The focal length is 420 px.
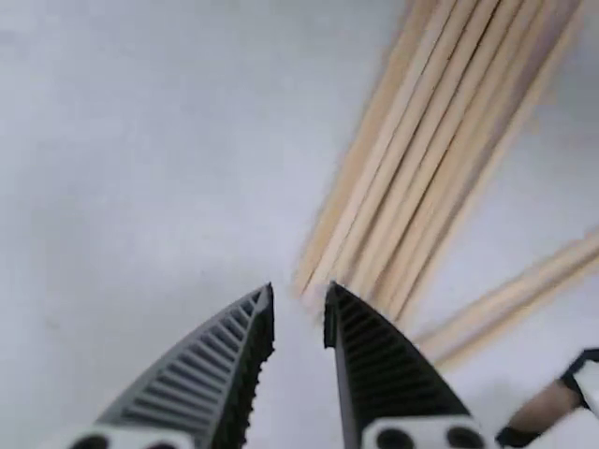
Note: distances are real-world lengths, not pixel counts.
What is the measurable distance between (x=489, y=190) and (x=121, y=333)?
159 millimetres

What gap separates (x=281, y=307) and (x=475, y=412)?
99 mm

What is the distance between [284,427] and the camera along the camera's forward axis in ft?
0.642

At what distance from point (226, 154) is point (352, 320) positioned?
0.254 feet

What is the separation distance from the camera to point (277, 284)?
0.557 ft

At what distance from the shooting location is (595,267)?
16.2 centimetres

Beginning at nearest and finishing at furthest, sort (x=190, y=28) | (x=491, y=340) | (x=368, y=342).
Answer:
(x=368, y=342) → (x=190, y=28) → (x=491, y=340)

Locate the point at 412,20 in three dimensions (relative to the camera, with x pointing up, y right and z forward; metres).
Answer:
(0.065, 0.036, 0.135)

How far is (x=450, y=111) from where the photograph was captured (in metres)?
0.143

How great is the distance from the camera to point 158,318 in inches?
7.01

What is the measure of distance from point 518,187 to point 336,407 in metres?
0.119

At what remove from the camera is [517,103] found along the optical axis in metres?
0.143

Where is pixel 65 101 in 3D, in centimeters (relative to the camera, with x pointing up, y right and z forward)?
(4.3, -8.2, 14.8)

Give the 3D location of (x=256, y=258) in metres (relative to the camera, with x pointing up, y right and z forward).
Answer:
(-0.013, -0.017, 0.166)

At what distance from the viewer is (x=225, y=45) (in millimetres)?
140

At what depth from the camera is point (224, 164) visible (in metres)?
0.154

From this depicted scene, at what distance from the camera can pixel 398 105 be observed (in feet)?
0.471

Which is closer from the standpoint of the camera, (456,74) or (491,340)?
(456,74)

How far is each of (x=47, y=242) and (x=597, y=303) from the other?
0.219 metres

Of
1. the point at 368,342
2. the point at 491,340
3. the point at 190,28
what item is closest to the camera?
the point at 368,342

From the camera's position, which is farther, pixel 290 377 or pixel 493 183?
pixel 290 377
